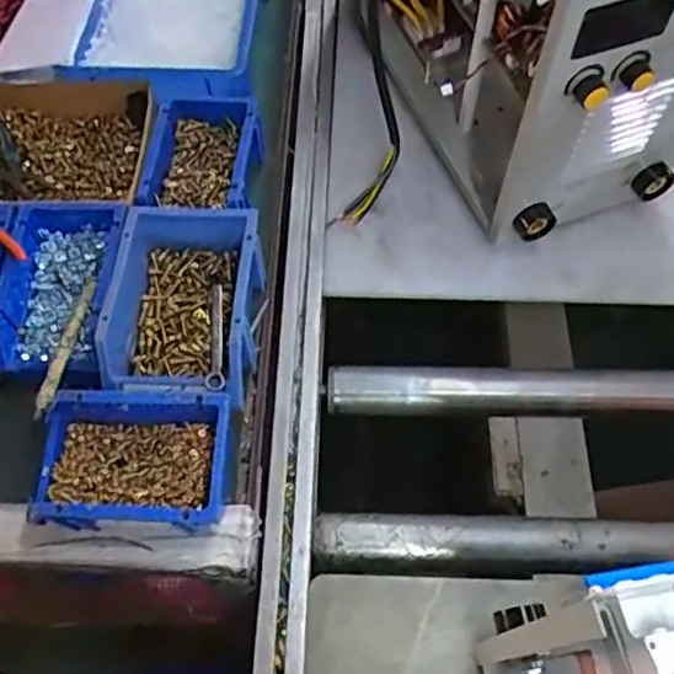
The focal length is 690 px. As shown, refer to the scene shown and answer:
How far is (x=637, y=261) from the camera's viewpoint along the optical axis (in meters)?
0.713

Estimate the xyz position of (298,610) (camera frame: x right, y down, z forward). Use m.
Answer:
(-0.032, 0.225, 0.567)

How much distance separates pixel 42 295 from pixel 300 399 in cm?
26.1

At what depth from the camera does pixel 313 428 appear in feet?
2.104

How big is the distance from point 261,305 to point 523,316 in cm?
41.5

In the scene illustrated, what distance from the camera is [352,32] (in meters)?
0.855

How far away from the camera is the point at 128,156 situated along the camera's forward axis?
0.734 m

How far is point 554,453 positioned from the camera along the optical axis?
847 mm

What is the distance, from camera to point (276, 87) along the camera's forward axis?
774mm

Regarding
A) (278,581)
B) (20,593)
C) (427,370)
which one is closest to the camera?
(278,581)

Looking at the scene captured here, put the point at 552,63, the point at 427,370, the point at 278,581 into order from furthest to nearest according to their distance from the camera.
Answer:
the point at 427,370, the point at 278,581, the point at 552,63

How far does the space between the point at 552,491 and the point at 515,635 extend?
1.075 feet

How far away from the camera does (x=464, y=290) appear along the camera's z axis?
70.5 cm

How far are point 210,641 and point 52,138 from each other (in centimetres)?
65.3

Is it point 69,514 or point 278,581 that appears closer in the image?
point 69,514

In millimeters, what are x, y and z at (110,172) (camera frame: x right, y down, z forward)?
(-242, -175, 733)

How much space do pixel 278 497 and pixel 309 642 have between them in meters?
0.122

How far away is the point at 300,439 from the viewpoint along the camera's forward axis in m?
0.631

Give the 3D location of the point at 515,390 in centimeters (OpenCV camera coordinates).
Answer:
(17.5, 5.2, 67.1)

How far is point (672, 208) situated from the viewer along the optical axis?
0.730 metres

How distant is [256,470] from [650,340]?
1.158 m

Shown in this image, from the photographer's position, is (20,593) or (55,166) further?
(20,593)
